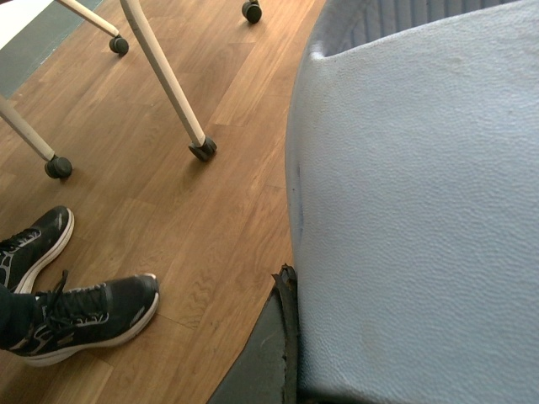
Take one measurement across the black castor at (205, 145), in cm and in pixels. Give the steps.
True span ≈ 4.8 cm
Edge pixels: (195, 156), (211, 140)
Span in pixels = √((211 - 195)² + (156 - 140)²) = 23 px
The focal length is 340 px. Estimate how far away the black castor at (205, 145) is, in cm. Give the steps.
Depth = focal length × true span / span in pixels = 340 × 4.8 / 23 = 71.0 cm
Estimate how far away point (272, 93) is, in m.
0.77
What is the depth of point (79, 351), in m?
0.59
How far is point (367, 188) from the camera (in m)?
0.07
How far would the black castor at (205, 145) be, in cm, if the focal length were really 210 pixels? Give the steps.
Depth = focal length × true span / span in pixels = 210 × 4.8 / 23 = 43.8 cm
